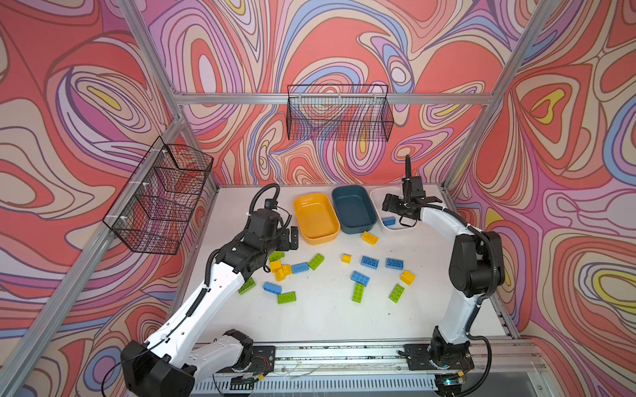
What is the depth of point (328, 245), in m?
1.018
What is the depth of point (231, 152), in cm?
113.1
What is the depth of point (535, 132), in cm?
76.2
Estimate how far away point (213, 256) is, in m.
0.509
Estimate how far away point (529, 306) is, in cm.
77.7
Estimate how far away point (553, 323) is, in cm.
70.0
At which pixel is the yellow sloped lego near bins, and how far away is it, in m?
(368, 237), 1.025 m
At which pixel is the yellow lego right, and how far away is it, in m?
(407, 277), 0.909 m
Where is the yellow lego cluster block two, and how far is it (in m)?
(286, 270), 0.918 m
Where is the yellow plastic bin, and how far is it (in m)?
(319, 221), 1.101 m
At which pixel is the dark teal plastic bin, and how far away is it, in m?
(356, 204), 1.143 m
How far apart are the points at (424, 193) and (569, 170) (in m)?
0.364
